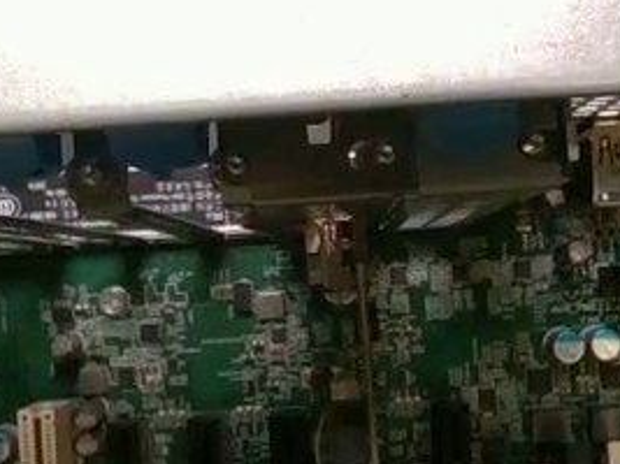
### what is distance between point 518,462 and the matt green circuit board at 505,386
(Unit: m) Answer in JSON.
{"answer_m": 0.020}

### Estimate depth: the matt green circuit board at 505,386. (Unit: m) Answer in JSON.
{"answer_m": 0.234}

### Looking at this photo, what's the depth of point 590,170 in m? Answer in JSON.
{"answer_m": 0.221}

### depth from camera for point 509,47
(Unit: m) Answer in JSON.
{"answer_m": 0.085}

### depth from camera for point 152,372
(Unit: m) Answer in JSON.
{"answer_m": 0.237}

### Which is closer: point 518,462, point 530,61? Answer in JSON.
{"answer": "point 530,61"}

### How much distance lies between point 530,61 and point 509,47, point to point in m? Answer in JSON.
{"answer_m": 0.002}

